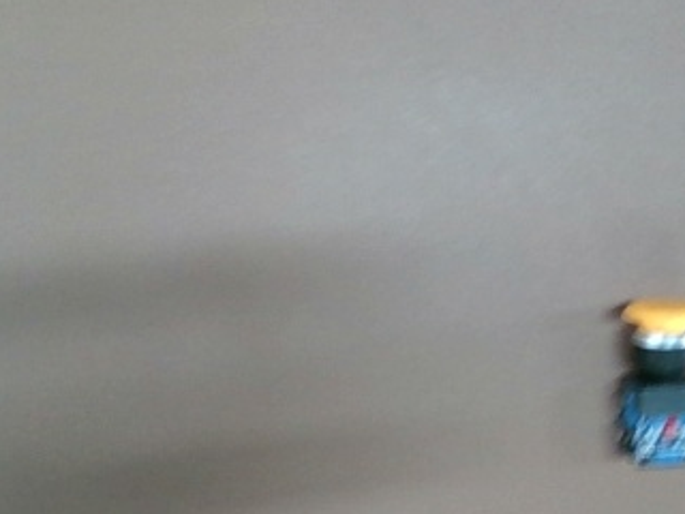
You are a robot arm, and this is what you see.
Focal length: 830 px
Prompt: How far away does point (397, 433) sit from the point where this was shot (cm)? No need to be exact. Number only.
Response: 40

Prompt: Estimate how far from the lens point (343, 86) is. Use cm. No need to be exact. Number only.
Response: 39

Prompt: What's the distance from my viewpoint to point (594, 427) (cm)? No need to be exact. Number only.
Response: 40

